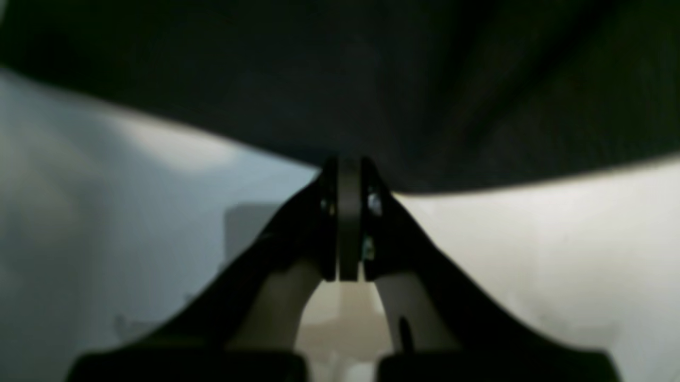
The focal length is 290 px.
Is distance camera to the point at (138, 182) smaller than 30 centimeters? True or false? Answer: True
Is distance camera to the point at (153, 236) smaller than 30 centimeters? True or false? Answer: True
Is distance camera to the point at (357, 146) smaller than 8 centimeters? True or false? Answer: False
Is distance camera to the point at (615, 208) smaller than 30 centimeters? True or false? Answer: True
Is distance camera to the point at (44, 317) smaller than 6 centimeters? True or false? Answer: False
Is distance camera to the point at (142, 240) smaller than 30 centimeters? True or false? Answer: True
